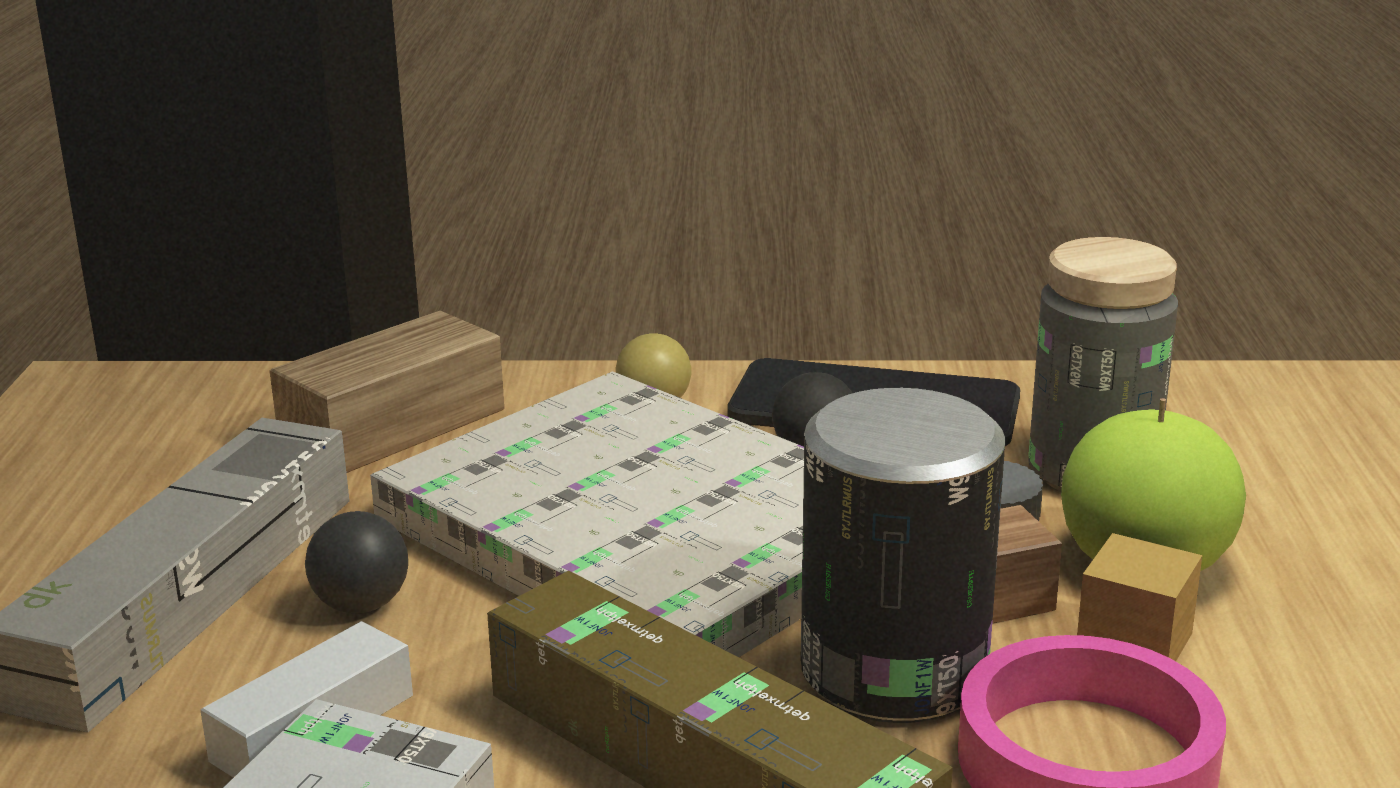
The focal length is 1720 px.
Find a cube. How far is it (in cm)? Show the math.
Location: (1140, 595)
Edges: (1082, 581), (1194, 609)
Apparent span = √((1194 − 1082)² + (609 − 581)²) = 115 px
Actual span ≈ 4.7 cm
Distance from the camera = focal length × actual span ÷ apparent span = 1720 × 4.7 ÷ 115 = 70.3 cm
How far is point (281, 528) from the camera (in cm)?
76.4
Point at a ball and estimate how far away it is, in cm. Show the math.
Location: (356, 562)
Edges: (305, 562), (407, 562)
Apparent span = 407 − 305 = 102 px
Actual span ≈ 4.1 cm
Distance from the camera = focal length × actual span ÷ apparent span = 1720 × 4.1 ÷ 102 = 69.1 cm
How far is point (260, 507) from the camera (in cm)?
74.6
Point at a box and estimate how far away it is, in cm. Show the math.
Location: (166, 573)
Edges: (124, 519), (214, 620)
Apparent span = √((214 − 124)² + (620 − 519)²) = 135 px
Actual span ≈ 5.7 cm
Distance from the camera = focal length × actual span ÷ apparent span = 1720 × 5.7 ÷ 135 = 72.6 cm
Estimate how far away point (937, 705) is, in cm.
64.9
